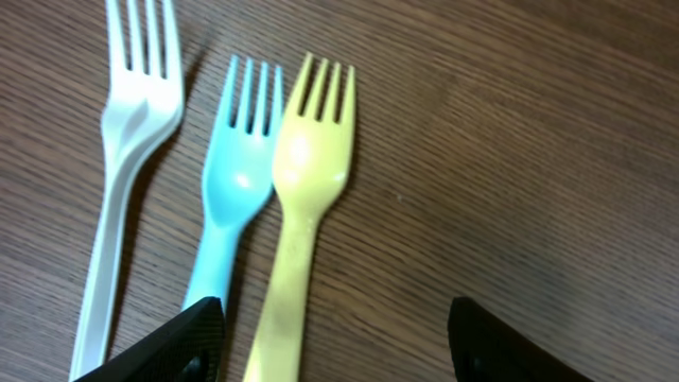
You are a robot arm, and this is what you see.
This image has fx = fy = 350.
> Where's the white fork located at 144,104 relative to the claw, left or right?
left
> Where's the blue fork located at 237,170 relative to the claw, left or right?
left
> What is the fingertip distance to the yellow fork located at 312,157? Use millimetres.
51 millimetres
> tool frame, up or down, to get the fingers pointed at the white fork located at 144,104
up
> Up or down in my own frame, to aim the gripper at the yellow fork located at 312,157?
up
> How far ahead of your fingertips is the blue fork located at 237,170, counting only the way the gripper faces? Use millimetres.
41 millimetres
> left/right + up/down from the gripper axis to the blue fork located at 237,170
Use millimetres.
35 millimetres to the left; 26 millimetres up
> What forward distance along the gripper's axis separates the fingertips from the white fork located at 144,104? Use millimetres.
53 millimetres
